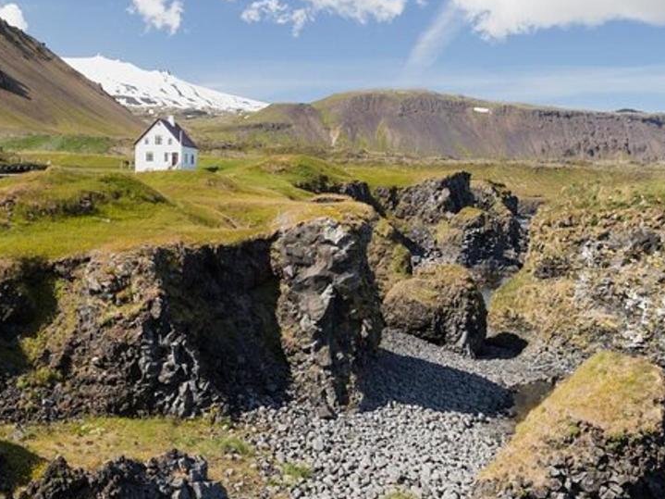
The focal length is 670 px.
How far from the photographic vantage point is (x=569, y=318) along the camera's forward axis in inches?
2329

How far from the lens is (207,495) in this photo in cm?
2492

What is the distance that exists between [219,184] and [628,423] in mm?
52036

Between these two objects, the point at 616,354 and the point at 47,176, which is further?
the point at 47,176

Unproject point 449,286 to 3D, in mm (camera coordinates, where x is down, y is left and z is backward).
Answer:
(3267, -10279, -60084)

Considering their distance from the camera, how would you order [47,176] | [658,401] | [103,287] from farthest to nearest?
1. [47,176]
2. [103,287]
3. [658,401]

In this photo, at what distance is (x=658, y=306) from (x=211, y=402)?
121ft

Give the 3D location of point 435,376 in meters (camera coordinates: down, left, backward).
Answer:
(9.28, -7.49, -49.84)

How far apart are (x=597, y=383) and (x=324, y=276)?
17548 mm

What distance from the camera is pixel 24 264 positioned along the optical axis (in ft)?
118

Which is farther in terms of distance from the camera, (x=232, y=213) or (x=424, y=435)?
(x=232, y=213)

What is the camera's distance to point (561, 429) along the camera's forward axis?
2779cm

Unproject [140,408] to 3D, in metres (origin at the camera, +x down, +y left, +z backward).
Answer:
(8.16, 9.89, -34.45)

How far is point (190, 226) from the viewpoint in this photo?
44969 mm

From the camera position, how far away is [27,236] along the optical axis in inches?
1531

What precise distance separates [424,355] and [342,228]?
17295 mm

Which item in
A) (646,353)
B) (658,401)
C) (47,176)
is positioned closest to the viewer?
(658,401)

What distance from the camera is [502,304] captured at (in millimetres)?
66530

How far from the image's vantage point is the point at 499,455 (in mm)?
29015

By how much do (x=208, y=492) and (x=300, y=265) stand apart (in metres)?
20.0

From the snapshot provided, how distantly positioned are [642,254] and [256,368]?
34345mm

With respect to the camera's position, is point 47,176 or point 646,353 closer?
point 47,176

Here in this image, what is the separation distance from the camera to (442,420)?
4168 centimetres
